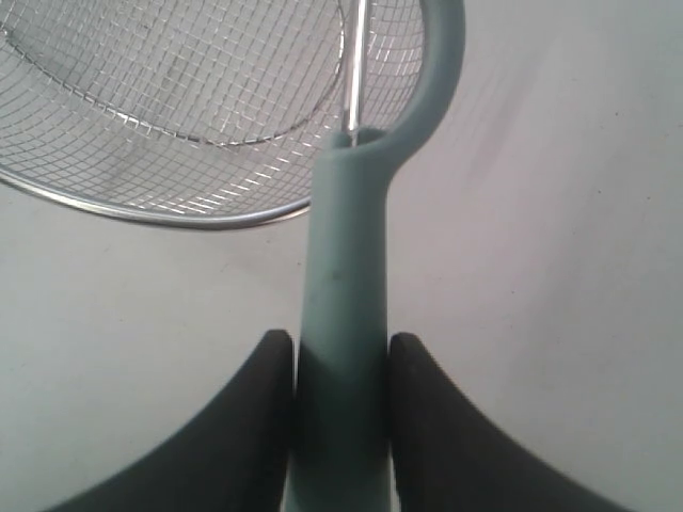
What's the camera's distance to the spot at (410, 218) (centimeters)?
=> approximately 27.0cm
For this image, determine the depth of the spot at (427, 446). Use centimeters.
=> approximately 7.3cm
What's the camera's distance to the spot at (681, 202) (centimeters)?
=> approximately 25.7cm
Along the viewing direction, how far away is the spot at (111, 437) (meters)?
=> approximately 0.282m
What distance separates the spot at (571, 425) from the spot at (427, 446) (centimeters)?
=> approximately 22.3cm
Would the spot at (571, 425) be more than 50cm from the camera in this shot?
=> no
